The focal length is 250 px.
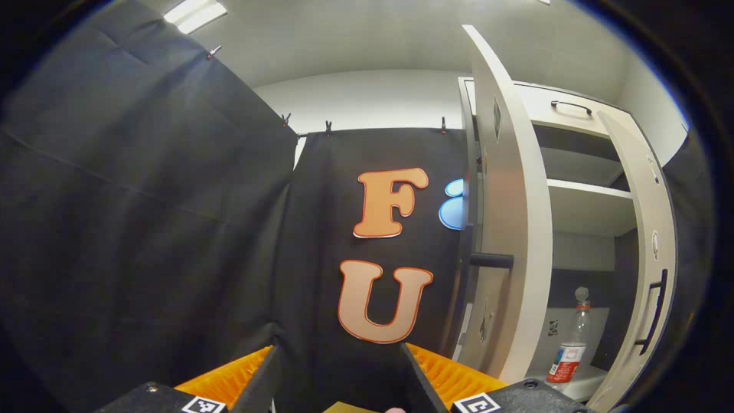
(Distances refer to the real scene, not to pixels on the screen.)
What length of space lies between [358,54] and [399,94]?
636 millimetres

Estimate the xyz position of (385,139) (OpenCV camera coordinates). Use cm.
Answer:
(8.6, -34.0, 105.0)

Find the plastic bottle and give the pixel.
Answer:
(570, 349)

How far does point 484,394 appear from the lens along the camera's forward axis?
0.06m

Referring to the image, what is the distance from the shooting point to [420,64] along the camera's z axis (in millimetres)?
1516

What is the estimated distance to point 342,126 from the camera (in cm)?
121.5

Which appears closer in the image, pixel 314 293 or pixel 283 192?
pixel 314 293

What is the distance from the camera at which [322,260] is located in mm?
878

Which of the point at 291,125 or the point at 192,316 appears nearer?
the point at 192,316

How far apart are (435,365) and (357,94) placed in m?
1.60

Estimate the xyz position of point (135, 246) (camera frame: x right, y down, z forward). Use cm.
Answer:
(-52.1, 8.6, 36.3)

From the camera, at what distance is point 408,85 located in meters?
1.37

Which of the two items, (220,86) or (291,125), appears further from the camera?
(291,125)

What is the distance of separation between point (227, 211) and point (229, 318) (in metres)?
0.40

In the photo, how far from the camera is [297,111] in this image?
149.8cm

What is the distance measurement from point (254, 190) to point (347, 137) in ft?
1.76

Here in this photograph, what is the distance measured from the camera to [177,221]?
0.50 meters

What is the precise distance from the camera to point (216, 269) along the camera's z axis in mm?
607
